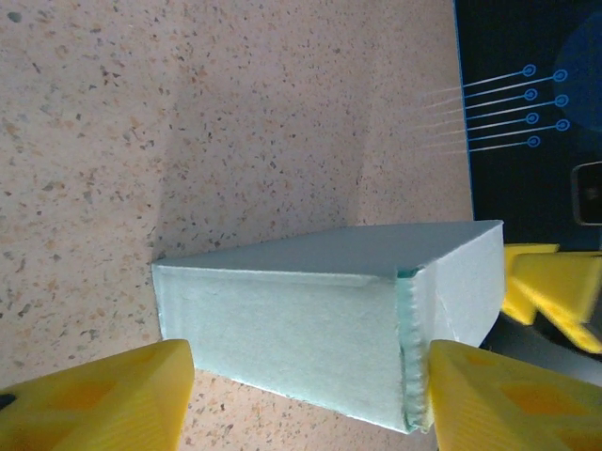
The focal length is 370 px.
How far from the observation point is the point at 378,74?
32.4 cm

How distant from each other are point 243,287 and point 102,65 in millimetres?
95

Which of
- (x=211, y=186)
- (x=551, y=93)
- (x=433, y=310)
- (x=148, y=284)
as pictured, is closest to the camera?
(x=433, y=310)

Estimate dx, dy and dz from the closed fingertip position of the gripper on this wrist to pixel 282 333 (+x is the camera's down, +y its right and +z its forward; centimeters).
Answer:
(-0.2, -0.7, 1.7)

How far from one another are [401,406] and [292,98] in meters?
0.181

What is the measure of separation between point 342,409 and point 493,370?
0.046 metres

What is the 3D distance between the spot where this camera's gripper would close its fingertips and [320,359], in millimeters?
12

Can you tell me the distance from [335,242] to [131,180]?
0.087 meters

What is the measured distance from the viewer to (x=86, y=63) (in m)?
0.126

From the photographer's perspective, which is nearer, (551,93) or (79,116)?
(79,116)

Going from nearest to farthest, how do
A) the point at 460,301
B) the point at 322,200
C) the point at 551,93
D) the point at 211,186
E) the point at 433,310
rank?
the point at 433,310 → the point at 460,301 → the point at 211,186 → the point at 322,200 → the point at 551,93

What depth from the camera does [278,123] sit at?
0.210m

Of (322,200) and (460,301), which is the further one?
(322,200)

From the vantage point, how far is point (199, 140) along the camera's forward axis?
165 mm

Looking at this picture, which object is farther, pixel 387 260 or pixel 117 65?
pixel 117 65

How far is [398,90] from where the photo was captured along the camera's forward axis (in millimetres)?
362

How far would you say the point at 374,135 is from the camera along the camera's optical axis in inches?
12.35

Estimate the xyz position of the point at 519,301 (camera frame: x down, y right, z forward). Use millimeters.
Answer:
(51, 146, 241)

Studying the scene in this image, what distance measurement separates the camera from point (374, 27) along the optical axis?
1.057ft

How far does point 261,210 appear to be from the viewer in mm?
195

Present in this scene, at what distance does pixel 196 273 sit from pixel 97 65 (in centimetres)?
8.2

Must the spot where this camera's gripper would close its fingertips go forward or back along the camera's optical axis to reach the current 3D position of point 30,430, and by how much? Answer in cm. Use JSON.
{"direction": "back", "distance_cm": 3.5}

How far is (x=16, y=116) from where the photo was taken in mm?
110

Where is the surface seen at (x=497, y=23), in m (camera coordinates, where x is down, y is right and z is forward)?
(-0.325, 0.315, 0.582)

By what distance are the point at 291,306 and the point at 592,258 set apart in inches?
6.74

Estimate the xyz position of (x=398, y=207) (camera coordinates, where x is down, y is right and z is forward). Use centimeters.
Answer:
(-1.7, 9.3, 34.9)

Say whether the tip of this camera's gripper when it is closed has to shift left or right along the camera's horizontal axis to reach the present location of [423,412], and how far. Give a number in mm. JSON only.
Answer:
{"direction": "right", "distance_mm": 29}
